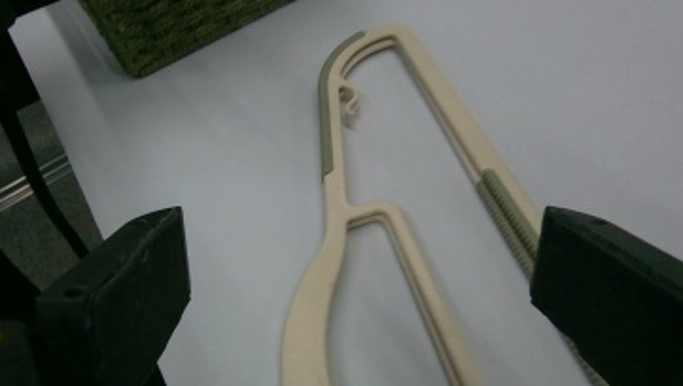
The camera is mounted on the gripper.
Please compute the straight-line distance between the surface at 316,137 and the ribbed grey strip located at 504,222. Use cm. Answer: approx 11.1 centimetres
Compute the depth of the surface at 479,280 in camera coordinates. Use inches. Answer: 7.0 inches, roughly.
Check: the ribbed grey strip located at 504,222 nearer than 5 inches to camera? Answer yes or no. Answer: no
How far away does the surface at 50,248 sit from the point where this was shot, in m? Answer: It's roughly 0.921 metres from the lens.
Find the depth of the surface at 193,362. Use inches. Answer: 6.6 inches from the camera.
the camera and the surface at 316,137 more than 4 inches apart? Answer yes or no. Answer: yes
